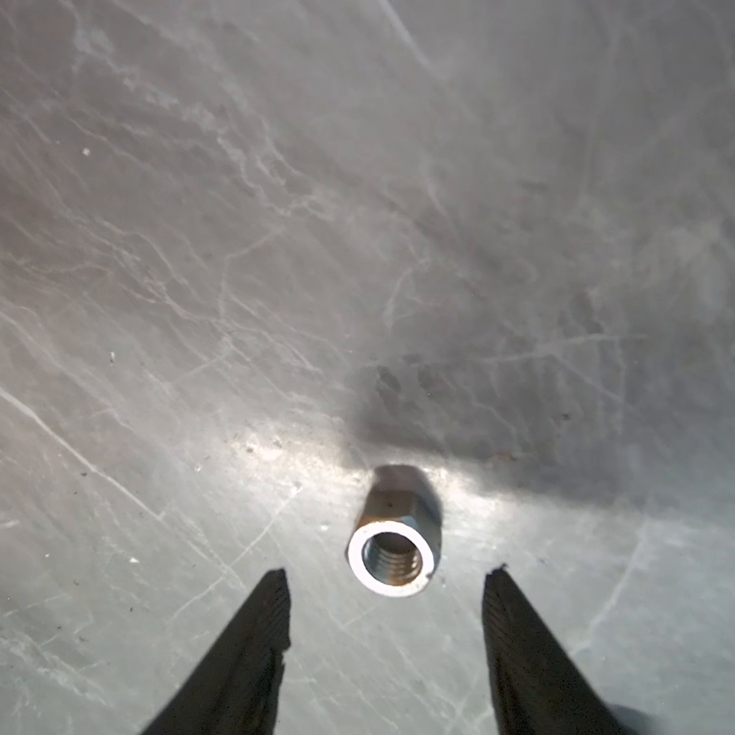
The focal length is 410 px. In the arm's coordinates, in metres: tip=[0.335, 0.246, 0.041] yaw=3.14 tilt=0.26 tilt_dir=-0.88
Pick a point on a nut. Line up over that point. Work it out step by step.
Nut: pixel (392, 552)
Where the gripper would land: (403, 529)
Error right in the image ≈ -0.003 m
Error up in the image ≈ -0.007 m
Image right, in the arm's axes = (cos(yaw), sin(yaw)) = (cos(3.14), sin(3.14)) = (-1.000, 0.002)
Image up, in the arm's axes = (-sin(yaw), cos(yaw)) = (-0.002, -1.000)
Move = error right × image right + error up × image up = -0.003 × (-1.000, 0.002) + (-0.007) × (-0.002, -1.000) = (0.003, 0.007) m
New position = tip + move = (0.335, 0.246) + (0.003, 0.007) = (0.338, 0.253) m
Distance to move = √(0.003² + 0.007²) = 0.008 m
Lined up before the move (within 0.02 m)? 0.008 < 0.02, so yes
